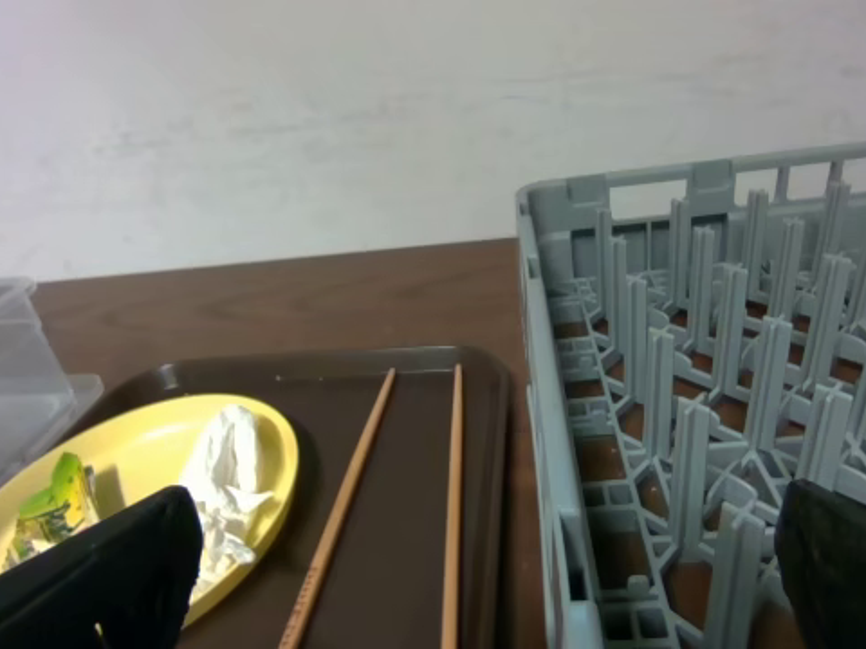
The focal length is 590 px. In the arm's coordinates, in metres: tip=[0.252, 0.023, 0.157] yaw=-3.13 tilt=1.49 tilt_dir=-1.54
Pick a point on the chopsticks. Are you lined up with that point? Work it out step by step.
Chopsticks: at (356, 476)
Spot straight below the gripper: below the picture
Offset right in the picture ~ -0.095 m
Offset up in the picture ~ 0.181 m
Picture right, in the arm's axes = (cos(yaw), sin(yaw)) = (cos(-3.13), sin(-3.13)) = (-1.000, -0.012)
Picture up, in the arm's axes = (-sin(yaw), cos(yaw)) = (0.012, -1.000)
Move = offset right * picture right + offset up * picture up = -0.095 * (-1.000, -0.012) + 0.181 * (0.012, -1.000) = (0.097, -0.180) m
Target = tip + move = (0.252, 0.023) + (0.097, -0.180) = (0.349, -0.157) m
Length of the move = sqrt(0.097**2 + (-0.180)**2) = 0.204 m
Lined up (within 0.02 m)? 0.204 >= 0.02, so no
